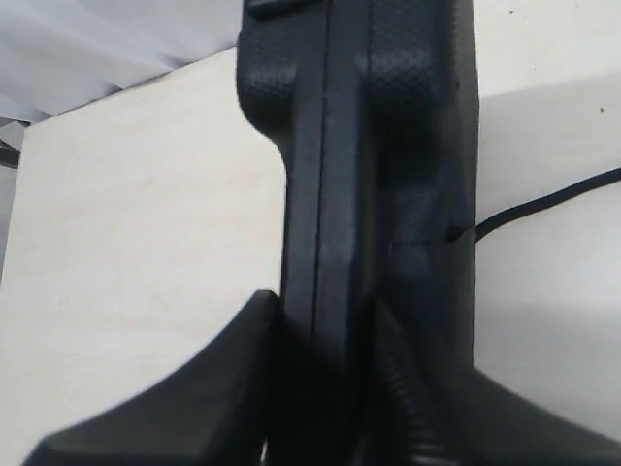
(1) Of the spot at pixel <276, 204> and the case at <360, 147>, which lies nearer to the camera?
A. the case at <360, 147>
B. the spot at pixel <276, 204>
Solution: A
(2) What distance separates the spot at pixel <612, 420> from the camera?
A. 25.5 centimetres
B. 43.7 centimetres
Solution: A
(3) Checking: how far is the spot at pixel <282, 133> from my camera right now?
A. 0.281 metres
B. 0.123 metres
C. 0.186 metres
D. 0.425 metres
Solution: B
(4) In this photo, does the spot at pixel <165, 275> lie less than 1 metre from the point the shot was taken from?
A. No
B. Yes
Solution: B
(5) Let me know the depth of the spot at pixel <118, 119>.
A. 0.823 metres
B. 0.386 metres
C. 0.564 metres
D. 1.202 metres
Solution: C
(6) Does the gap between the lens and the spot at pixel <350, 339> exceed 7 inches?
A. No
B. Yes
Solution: A
